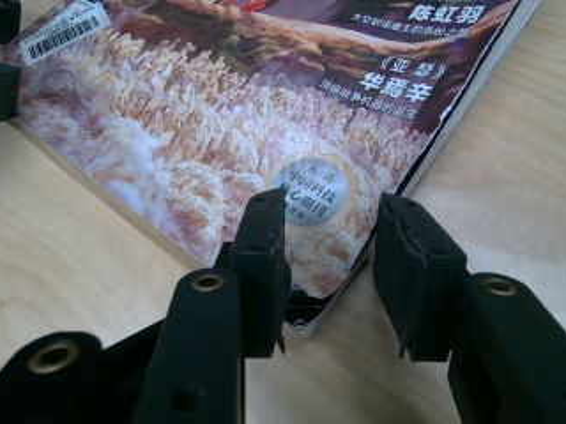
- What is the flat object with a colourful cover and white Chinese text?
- It is a magazine.
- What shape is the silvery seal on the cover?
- Round
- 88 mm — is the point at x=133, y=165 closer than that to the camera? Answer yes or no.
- no
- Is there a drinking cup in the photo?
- No, there isn't.
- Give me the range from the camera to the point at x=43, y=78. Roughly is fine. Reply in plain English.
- About 170 mm from the camera.
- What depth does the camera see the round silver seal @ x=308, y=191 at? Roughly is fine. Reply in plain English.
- 118 mm from the camera.
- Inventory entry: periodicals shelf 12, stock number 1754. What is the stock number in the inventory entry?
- The stock number is 1754.
